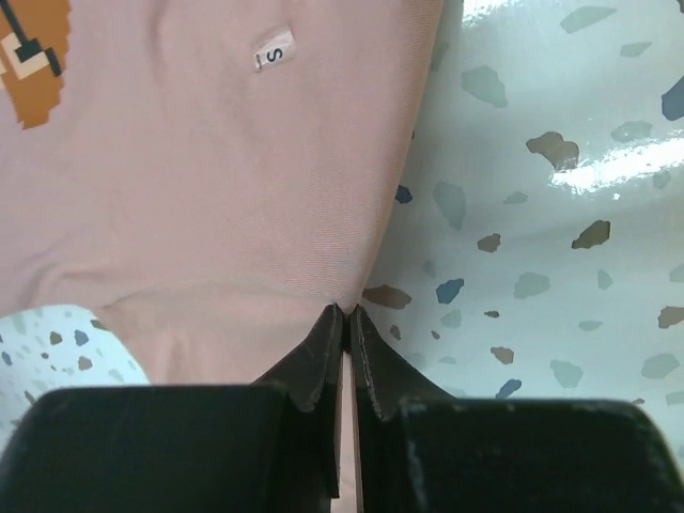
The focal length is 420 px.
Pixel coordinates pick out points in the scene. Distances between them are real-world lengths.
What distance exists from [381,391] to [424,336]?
13.6 centimetres

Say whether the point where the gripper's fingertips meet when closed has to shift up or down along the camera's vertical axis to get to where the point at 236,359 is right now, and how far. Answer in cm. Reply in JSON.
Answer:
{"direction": "down", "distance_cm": 3.9}

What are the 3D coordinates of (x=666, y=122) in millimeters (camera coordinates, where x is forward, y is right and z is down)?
(138, 105, -47)

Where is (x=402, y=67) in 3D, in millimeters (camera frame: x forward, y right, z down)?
(154, 19, -72)

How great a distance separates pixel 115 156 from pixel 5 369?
0.953ft

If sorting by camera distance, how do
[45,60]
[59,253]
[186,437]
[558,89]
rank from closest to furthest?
[186,437]
[558,89]
[45,60]
[59,253]

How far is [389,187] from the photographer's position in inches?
6.89

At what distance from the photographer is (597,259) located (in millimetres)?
163

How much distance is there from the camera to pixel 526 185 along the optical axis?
0.162 meters

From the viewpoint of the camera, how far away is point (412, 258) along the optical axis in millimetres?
191

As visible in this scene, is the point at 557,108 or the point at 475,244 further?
the point at 475,244

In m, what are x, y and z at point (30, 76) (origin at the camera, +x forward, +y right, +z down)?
(0.224, -0.173, -0.101)

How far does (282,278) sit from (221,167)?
0.062 metres

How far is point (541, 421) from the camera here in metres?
0.032

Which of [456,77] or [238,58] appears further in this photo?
[238,58]

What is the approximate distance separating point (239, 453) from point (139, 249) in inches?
9.59

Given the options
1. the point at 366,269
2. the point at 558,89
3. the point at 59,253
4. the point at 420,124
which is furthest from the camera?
the point at 59,253

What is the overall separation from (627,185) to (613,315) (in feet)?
0.176

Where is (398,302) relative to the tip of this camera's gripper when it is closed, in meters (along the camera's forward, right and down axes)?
(0.054, 0.024, 0.001)

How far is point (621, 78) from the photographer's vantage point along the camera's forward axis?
0.452 ft

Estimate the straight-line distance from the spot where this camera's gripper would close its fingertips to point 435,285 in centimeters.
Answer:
6.0

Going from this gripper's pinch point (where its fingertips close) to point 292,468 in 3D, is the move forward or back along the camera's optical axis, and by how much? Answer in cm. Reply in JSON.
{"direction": "back", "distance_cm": 10.6}

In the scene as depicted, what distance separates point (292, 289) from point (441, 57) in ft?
0.406

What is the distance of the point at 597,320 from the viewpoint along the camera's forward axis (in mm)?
172

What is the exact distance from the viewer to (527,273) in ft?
0.574

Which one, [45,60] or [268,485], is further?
[45,60]

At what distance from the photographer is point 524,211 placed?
16.6 cm
